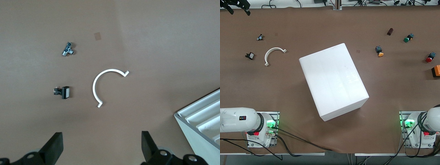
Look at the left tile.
The white curved strip at (94, 85) lies at roughly 0.56 m from the camera.
The alignment correction needed for the white curved strip at (94, 85) in the gripper's own frame is 0.06 m to the left and 0.02 m up.
